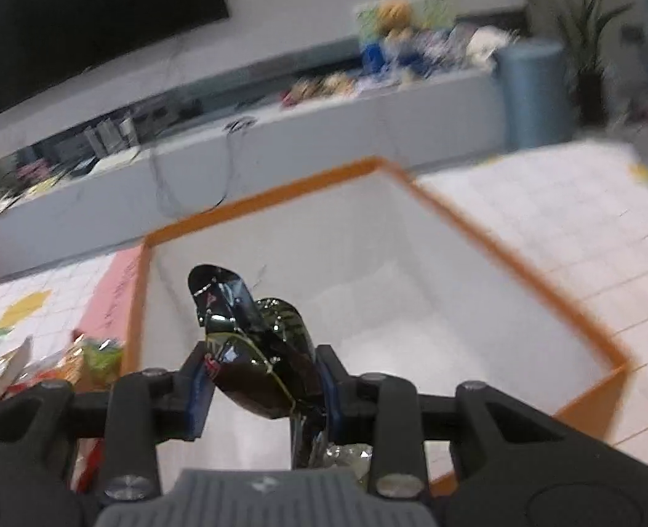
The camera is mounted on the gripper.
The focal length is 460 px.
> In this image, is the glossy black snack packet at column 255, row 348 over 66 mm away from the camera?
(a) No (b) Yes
b
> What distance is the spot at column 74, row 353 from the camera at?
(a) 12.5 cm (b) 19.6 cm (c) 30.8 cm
c
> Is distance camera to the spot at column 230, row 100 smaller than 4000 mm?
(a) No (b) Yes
b
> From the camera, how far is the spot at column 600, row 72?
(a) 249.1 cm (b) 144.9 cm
b
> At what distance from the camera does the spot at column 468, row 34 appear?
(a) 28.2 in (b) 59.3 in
b
